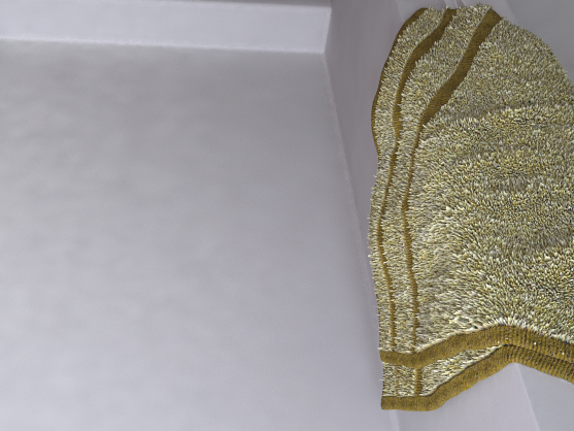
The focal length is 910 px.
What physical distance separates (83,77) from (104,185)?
0.40 m

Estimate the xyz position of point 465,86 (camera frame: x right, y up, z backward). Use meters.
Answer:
(0.26, 0.19, -1.40)

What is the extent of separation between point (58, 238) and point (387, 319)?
69 cm

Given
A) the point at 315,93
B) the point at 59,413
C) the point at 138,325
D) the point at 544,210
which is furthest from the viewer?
the point at 315,93

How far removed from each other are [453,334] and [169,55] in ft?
4.40

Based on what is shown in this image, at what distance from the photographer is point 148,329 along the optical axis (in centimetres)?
160

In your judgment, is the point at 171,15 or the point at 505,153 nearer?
the point at 505,153

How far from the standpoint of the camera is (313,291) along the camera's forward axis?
1.72 metres

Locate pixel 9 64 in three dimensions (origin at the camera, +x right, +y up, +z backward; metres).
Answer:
(-0.67, 0.37, -2.16)

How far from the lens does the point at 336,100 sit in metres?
2.16

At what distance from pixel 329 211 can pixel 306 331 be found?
334 millimetres

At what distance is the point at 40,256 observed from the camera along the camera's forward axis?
1.70 metres

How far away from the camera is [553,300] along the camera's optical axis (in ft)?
3.54

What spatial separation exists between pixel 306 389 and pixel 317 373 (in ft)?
0.13

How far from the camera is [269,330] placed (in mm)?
1632

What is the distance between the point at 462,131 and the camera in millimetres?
1300

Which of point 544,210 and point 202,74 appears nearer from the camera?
point 544,210

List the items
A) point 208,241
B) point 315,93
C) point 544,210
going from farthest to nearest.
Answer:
point 315,93
point 208,241
point 544,210

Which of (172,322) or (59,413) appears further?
(172,322)

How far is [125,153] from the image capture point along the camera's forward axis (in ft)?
6.42

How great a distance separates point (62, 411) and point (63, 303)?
237 mm

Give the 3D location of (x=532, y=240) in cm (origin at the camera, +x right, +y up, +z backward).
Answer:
(30, -3, -115)

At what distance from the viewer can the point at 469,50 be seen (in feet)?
4.81
